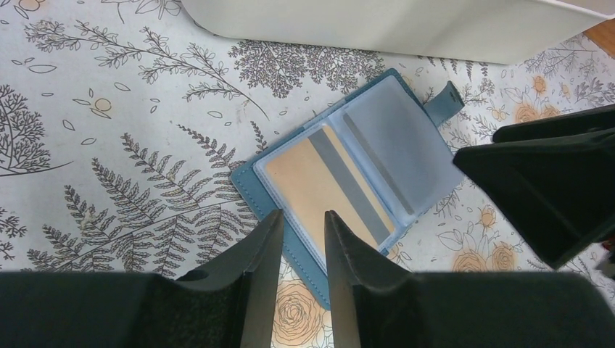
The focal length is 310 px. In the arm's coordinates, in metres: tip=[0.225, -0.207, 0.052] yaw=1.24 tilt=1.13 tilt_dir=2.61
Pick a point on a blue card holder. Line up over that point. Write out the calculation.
Blue card holder: pixel (444, 105)
Going straight down, the gripper lands at: (275, 222)
Offset right in the picture ≈ 0.126 m
Offset up in the picture ≈ 0.092 m
Picture right, in the arm's axes = (cos(yaw), sin(yaw)) = (cos(1.24), sin(1.24)) = (0.325, 0.946)
Picture up, in the arm's axes = (-sin(yaw), cos(yaw)) = (-0.946, 0.325)
Move = offset right × picture right + offset up × picture up = 0.126 × (0.325, 0.946) + 0.092 × (-0.946, 0.325) = (-0.046, 0.149) m
Target = tip + move = (0.225, -0.207) + (-0.046, 0.149) = (0.179, -0.058) m
Distance to move = √((-0.046)² + 0.149²) = 0.156 m
Lined up before the move (within 0.02 m)? 0.156 ≥ 0.02, so no
